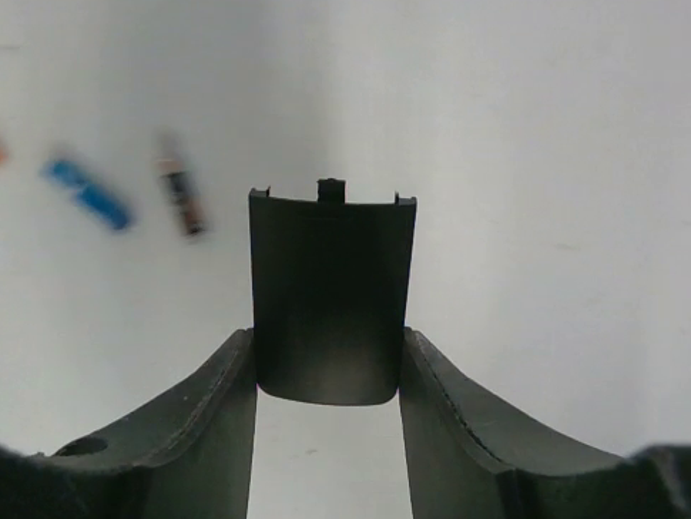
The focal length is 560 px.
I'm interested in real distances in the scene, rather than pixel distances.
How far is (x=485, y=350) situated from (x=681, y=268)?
0.098 metres

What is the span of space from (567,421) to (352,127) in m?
0.177

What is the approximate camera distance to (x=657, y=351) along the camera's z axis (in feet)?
0.876

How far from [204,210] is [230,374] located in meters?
0.162

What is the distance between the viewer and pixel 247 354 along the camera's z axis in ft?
0.414

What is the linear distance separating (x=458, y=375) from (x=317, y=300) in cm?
4.1

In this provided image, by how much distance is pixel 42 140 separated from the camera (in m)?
0.253

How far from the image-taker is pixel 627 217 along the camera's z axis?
256 millimetres

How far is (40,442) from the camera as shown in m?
0.283

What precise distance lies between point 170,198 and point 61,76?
7.2cm

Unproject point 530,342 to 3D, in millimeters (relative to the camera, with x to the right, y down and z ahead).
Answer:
(89, 40, 268)

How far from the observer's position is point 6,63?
0.247 meters

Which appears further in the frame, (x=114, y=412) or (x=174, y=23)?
(x=114, y=412)

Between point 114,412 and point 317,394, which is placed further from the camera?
point 114,412

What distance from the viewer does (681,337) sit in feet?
0.872

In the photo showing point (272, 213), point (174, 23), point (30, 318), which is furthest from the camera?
point (30, 318)

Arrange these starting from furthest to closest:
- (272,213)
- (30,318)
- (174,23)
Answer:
(30,318)
(174,23)
(272,213)

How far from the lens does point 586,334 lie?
0.266 metres

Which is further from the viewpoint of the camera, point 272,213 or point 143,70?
point 143,70

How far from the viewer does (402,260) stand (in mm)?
131

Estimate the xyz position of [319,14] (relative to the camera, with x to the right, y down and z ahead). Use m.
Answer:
(-0.011, -0.105, 0.242)

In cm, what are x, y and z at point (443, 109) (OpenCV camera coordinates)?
(4.3, -6.6, 24.8)

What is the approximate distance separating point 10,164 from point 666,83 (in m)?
0.297
